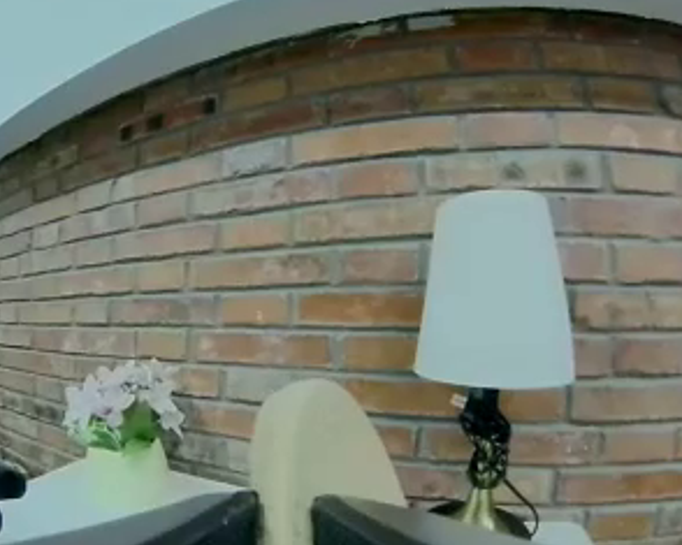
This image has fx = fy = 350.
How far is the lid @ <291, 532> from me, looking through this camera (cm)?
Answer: Roughly 8.9 cm.
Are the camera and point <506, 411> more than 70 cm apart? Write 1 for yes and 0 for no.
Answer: 0
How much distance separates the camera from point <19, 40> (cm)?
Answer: Roughly 51.9 cm.
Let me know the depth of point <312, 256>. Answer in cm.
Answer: Roughly 49.7 cm.
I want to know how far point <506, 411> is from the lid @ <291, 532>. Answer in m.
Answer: Roughly 0.419 m.
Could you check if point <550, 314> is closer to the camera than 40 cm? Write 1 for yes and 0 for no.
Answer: 1
